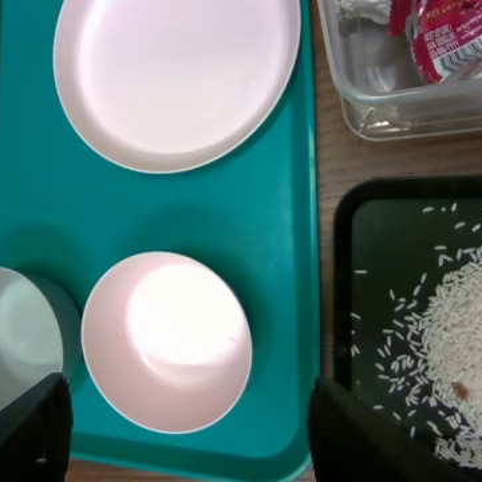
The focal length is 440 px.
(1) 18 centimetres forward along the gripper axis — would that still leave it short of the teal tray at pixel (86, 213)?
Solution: yes
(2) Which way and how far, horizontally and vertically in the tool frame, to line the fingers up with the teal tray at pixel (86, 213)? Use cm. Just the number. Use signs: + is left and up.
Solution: [8.4, -5.7]
